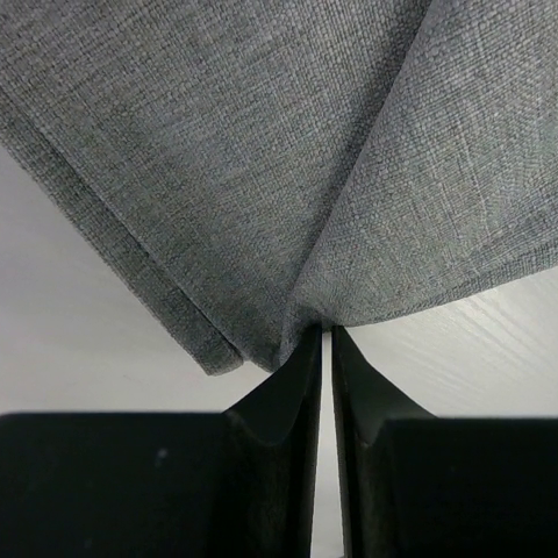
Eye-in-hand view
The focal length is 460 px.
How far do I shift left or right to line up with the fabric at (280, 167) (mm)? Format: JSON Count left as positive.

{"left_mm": 9}

